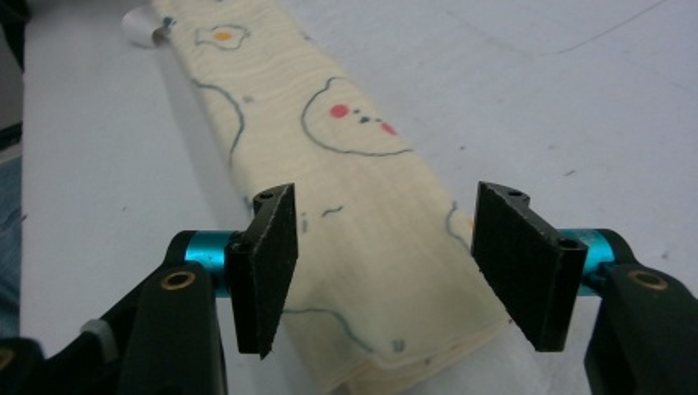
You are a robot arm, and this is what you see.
**Quick one: depth of the surface at 504,69 (mm)? Leave out the unit.**
185

**Can you tell how far the surface at 144,265 is from the camera (mm)? Leave out the unit.**
151

**What depth would a depth sensor at the camera report for the surface at 409,201 (mm)? Leave out the unit.**
109

**Looking at this photo, what's the depth of the surface at 315,144 (mm)? Leave out the unit.**
140

